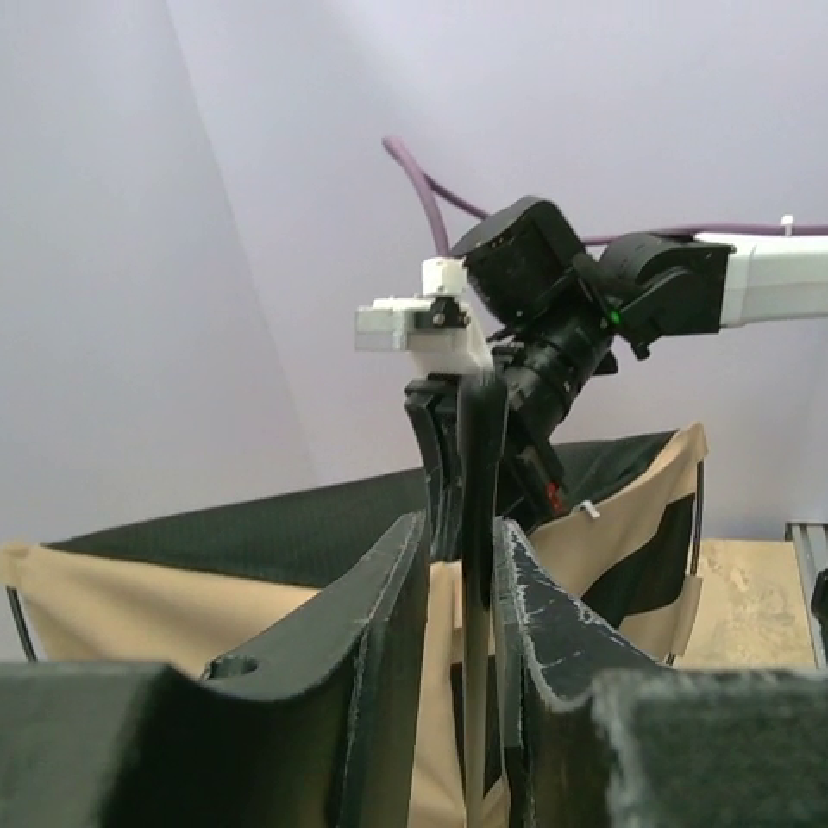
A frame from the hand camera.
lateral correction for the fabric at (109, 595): Left.
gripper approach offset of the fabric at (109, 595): 0.13 m.
